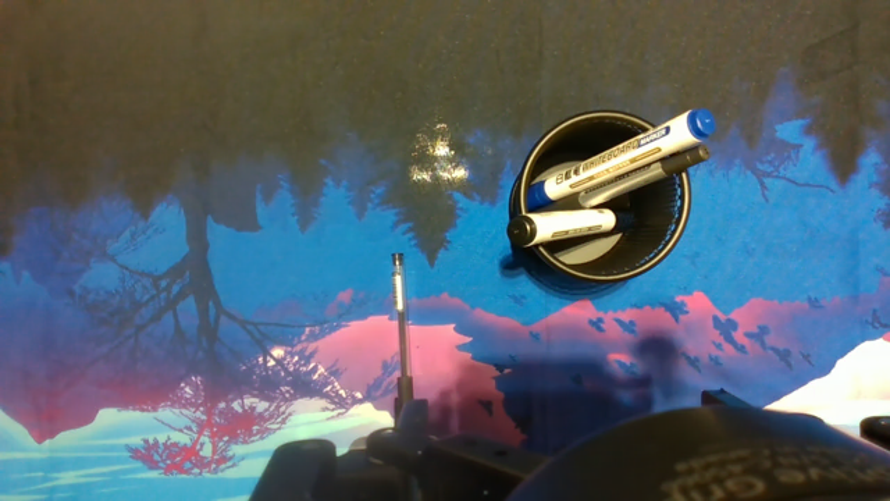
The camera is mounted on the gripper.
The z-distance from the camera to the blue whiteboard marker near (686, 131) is 298mm.
